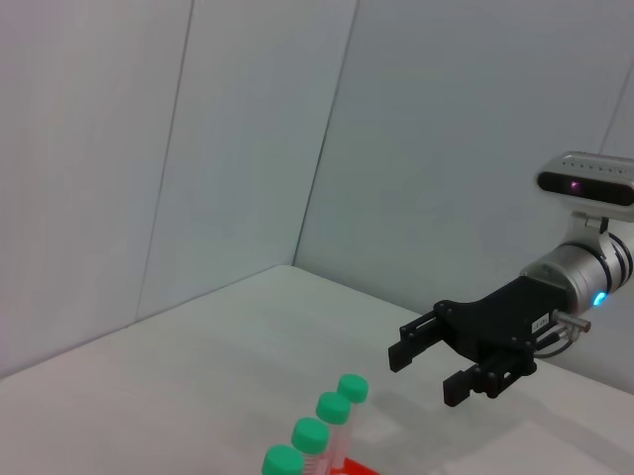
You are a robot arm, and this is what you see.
Give the depth of the spot at pixel (92, 121) relative to the camera. Use a full sentence.
Answer:
The distance from the camera to the spot at pixel (92, 121) comes out to 50 centimetres.
Which of the spot at pixel (331, 26) and the spot at pixel (243, 89) is at the front, depth-wise? Use a full sentence.
Answer:
Of the spot at pixel (331, 26) and the spot at pixel (243, 89), the one in front from the camera's view is the spot at pixel (243, 89).
Estimate the distance from the camera to the spot at pixel (359, 280). Use a full sentence.
Answer:
The estimated depth of the spot at pixel (359, 280) from the camera is 98 centimetres.
What margin of depth does the spot at pixel (331, 265) have over the spot at pixel (439, 332)? Use a full sentence.
Answer:
The range offset of the spot at pixel (331, 265) beyond the spot at pixel (439, 332) is 51 centimetres.
